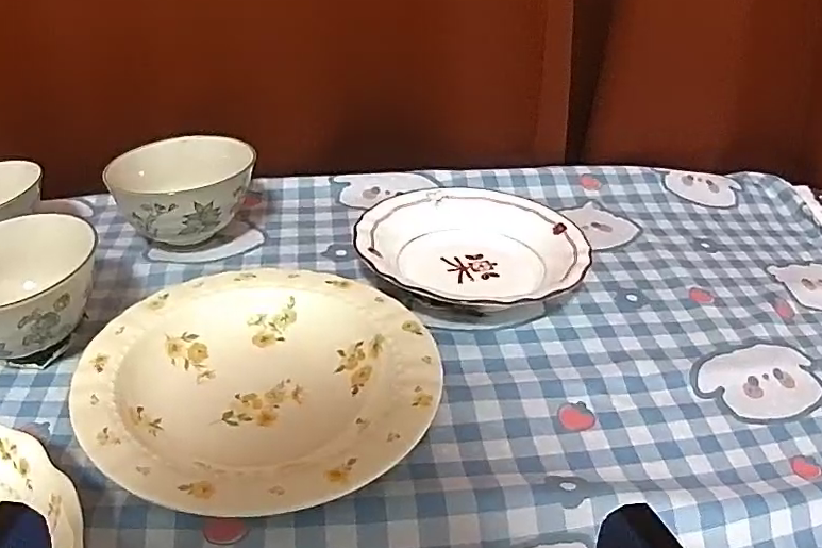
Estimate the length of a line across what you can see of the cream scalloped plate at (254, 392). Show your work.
Physical span: about 20.0 cm
Edges: (70, 413), (442, 372)
Span in the image = sqrt((442 - 70)^2 + (413 - 372)^2) = 374 px
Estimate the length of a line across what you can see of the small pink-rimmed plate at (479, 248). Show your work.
Physical span: about 17.2 cm
Edges: (359, 223), (586, 272)
Span in the image = sqrt((586 - 359)^2 + (272 - 223)^2) = 232 px
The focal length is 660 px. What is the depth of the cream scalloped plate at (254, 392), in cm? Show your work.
Depth = focal length * physical span / span in the image = 660 * 20.0 / 374 = 35.3 cm
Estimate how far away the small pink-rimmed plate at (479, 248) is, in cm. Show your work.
Depth = focal length * physical span / span in the image = 660 * 17.2 / 232 = 48.9 cm
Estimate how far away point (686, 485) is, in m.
0.31
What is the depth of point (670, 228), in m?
0.55
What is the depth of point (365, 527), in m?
0.30
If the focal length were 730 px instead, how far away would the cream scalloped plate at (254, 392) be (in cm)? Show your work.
Depth = focal length * physical span / span in the image = 730 * 20.0 / 374 = 39.0 cm
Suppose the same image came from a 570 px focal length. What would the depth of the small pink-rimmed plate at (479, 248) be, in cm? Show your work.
Depth = focal length * physical span / span in the image = 570 * 17.2 / 232 = 42.3 cm
